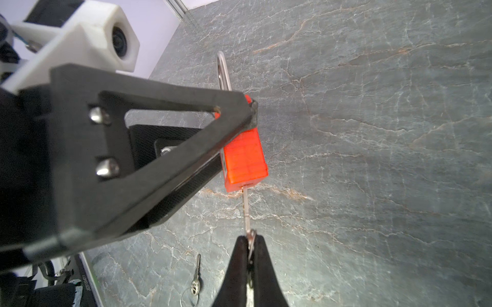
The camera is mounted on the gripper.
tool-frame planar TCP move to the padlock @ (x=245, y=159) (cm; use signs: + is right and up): (-0.1, 4.3)
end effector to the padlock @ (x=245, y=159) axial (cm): 1.4
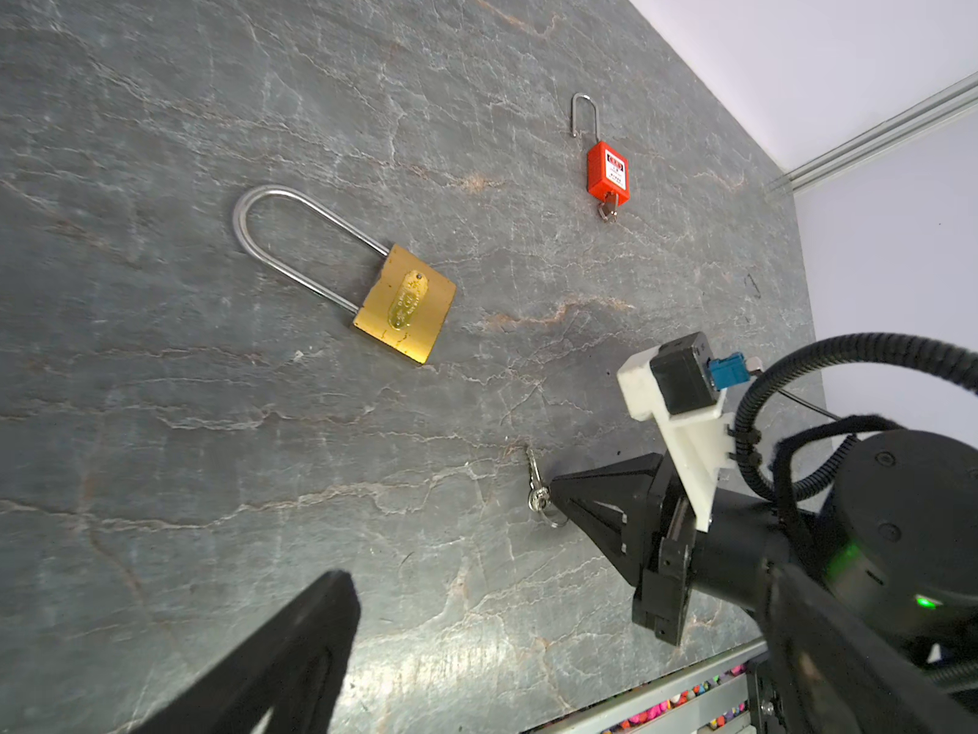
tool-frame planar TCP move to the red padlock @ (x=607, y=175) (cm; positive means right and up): (5.9, 6.0)
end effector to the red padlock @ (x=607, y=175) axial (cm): 35.8
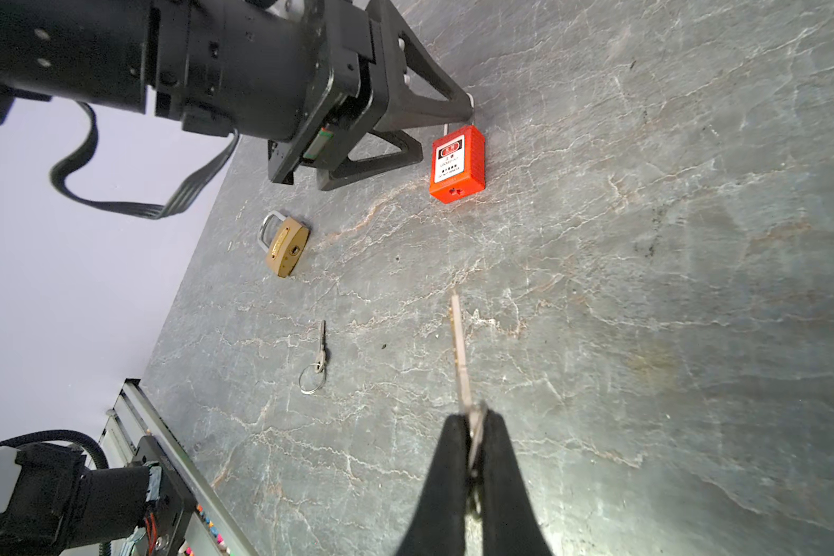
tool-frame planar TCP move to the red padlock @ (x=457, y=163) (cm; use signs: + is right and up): (-0.6, 1.4)
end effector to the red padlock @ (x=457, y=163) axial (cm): 18.9
